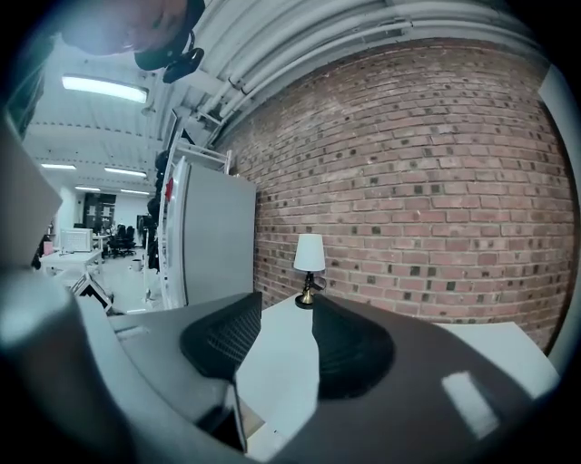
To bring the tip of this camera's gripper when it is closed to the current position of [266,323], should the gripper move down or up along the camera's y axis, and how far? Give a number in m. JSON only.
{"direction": "down", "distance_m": 0.346}

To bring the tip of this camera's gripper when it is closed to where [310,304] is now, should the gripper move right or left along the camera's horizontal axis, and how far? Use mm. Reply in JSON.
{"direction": "right", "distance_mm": 118}

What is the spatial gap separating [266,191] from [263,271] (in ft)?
2.02

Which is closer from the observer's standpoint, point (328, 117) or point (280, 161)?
point (328, 117)

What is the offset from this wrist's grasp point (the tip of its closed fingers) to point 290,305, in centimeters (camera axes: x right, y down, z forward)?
(1.9, 35.1, 54.0)

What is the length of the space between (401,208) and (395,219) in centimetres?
5.5

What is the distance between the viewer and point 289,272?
0.86m

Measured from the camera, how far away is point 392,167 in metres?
0.51

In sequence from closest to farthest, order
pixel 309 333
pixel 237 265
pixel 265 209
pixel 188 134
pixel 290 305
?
pixel 309 333 → pixel 290 305 → pixel 237 265 → pixel 265 209 → pixel 188 134

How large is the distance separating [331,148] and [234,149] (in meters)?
1.22

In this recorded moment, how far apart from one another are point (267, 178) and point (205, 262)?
74.0 centimetres

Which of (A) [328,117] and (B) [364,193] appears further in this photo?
(A) [328,117]

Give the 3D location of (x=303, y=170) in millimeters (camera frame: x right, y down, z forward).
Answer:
(100, -354, 819)

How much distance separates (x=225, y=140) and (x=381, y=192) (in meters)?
2.01

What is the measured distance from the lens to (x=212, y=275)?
2.441 feet

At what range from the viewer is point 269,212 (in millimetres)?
1003

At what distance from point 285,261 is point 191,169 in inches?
31.06

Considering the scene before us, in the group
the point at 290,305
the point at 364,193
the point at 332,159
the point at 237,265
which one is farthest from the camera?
the point at 237,265

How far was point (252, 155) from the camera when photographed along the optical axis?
1174 millimetres

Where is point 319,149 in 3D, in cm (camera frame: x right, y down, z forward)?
(18.9, -46.6, 75.2)

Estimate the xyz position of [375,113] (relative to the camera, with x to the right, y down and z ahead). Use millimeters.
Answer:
(467, -606, 530)

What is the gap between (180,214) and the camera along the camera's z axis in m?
0.60

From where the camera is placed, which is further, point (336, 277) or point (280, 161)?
point (280, 161)

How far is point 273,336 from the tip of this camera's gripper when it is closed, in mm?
468

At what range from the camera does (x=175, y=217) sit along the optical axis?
58.7cm

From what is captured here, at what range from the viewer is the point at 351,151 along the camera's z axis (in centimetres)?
62.9

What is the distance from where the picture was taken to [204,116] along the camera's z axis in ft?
4.05
